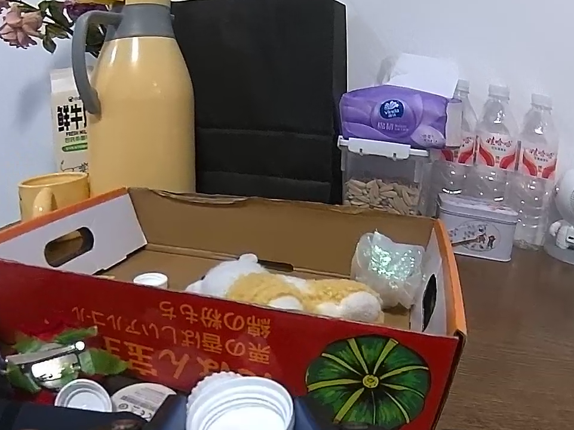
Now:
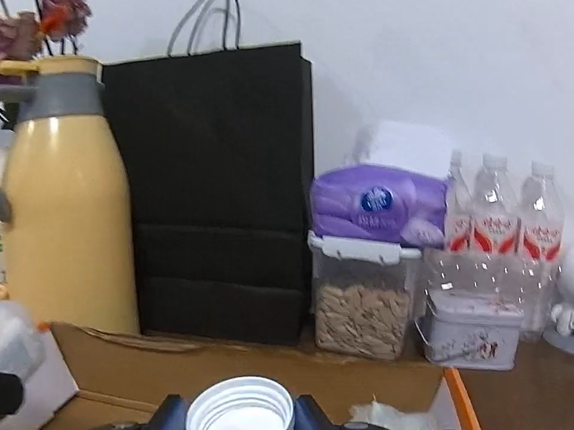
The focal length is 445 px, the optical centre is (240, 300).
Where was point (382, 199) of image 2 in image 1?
[396, 109]
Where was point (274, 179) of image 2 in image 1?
[310, 92]
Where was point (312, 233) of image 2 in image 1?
[341, 136]
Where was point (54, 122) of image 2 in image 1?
[135, 41]
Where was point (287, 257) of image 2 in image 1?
[320, 155]
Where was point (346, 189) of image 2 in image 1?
[367, 100]
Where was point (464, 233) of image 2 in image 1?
[470, 148]
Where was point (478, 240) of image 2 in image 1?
[482, 155]
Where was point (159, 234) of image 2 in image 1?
[216, 136]
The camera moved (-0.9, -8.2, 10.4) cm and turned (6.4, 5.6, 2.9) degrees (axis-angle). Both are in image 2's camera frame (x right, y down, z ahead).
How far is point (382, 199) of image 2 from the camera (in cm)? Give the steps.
Match in image 1: (396, 109)
Lens distortion: too large to triangulate
Depth ≈ 39.5 cm
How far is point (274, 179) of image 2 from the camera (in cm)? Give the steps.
Match in image 1: (310, 92)
Lens distortion: too large to triangulate
Depth ≈ 44.6 cm
